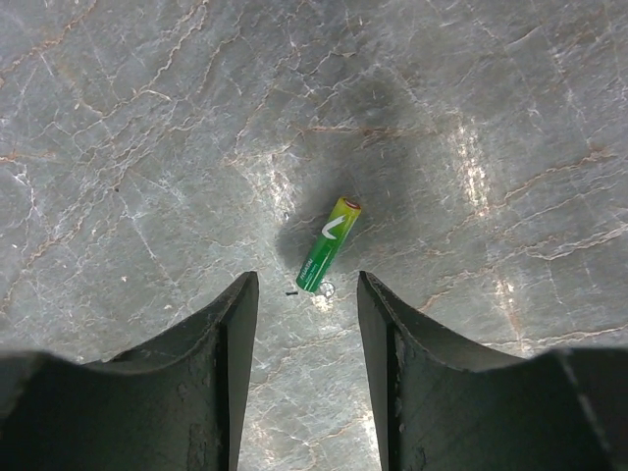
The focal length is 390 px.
What's the approach-axis offset to the green battery located at x=345, y=213 from the fingertips?
A. 0.01 metres
B. 0.02 metres
B
